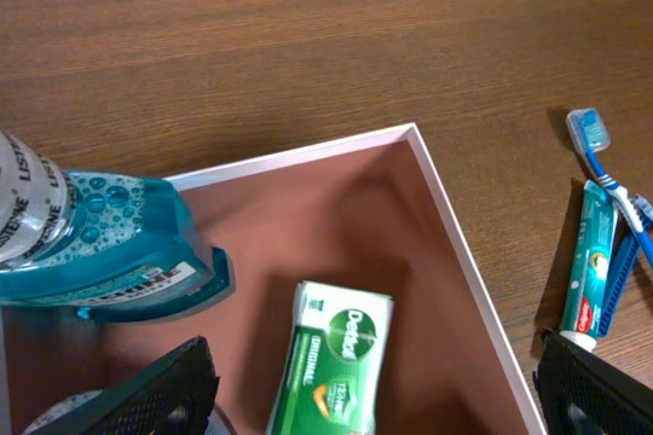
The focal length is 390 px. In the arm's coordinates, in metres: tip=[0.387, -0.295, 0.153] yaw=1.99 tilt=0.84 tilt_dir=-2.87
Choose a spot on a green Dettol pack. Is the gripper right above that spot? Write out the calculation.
Green Dettol pack: at (336, 361)
Spot straight below the gripper: (339, 363)
Offset right in the image ≈ -0.002 m
Offset up in the image ≈ 0.001 m
Image right, in the arm's axes = (cos(yaw), sin(yaw)) = (cos(1.99), sin(1.99)) = (-0.407, 0.913)
Image up, in the arm's axes = (-sin(yaw), cos(yaw)) = (-0.913, -0.407)
Move = offset right × image right + offset up × image up = -0.002 × (-0.407, 0.913) + 0.001 × (-0.913, -0.407) = (0.000, -0.002) m
New position = tip + move = (0.387, -0.295) + (0.000, -0.002) = (0.387, -0.297) m
Distance to move = √(0.000² + (-0.002)²) = 0.002 m
Lined up (within 0.02 m)? 0.002 < 0.02, so yes
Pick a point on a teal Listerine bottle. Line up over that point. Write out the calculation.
Teal Listerine bottle: at (100, 247)
Spot straight below the gripper: (339, 363)
Offset right in the image ≈ -0.082 m
Offset up in the image ≈ 0.031 m
Image right, in the arm's axes = (cos(yaw), sin(yaw)) = (cos(1.99), sin(1.99)) = (-0.407, 0.913)
Image up, in the arm's axes = (-sin(yaw), cos(yaw)) = (-0.913, -0.407)
Move = offset right × image right + offset up × image up = -0.082 × (-0.407, 0.913) + 0.031 × (-0.913, -0.407) = (0.005, -0.087) m
New position = tip + move = (0.387, -0.295) + (0.005, -0.087) = (0.392, -0.382) m
Distance to move = √(0.005² + (-0.087)²) = 0.087 m
Lined up before moving (within 0.02 m)? 0.087 ≥ 0.02, so no
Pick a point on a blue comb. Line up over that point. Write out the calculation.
Blue comb: at (614, 290)
Spot straight below the gripper: (339, 363)
Offset right in the image ≈ 0.198 m
Offset up in the image ≈ 0.051 m
Image right, in the arm's axes = (cos(yaw), sin(yaw)) = (cos(1.99), sin(1.99)) = (-0.407, 0.913)
Image up, in the arm's axes = (-sin(yaw), cos(yaw)) = (-0.913, -0.407)
Move = offset right × image right + offset up × image up = 0.198 × (-0.407, 0.913) + 0.051 × (-0.913, -0.407) = (-0.127, 0.160) m
New position = tip + move = (0.387, -0.295) + (-0.127, 0.160) = (0.260, -0.135) m
Distance to move = √((-0.127)² + 0.160²) = 0.204 m
Lined up before moving (within 0.02 m)? 0.204 ≥ 0.02, so no
